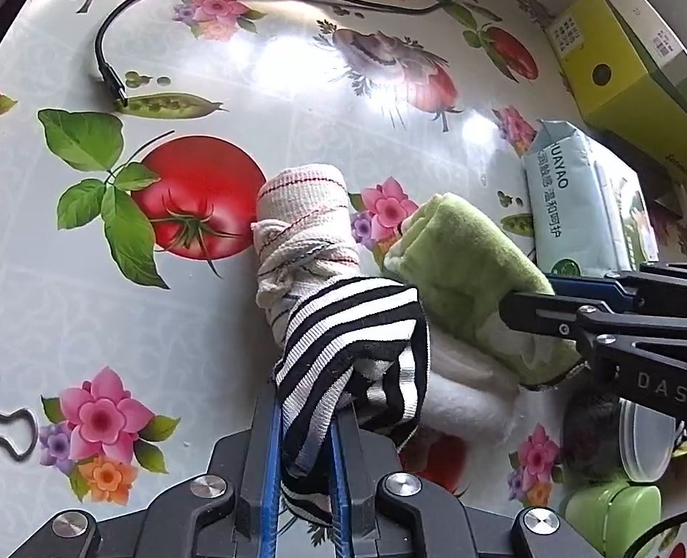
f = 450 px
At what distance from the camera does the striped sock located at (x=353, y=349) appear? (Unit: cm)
About 10.9 centimeters.
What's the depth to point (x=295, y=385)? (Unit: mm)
About 109 millimeters.
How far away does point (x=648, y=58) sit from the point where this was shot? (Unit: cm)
About 33.0 centimeters.
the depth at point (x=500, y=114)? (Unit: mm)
About 337 millimeters.
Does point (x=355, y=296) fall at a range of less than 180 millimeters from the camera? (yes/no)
Yes.
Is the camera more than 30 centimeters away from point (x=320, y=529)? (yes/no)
No.
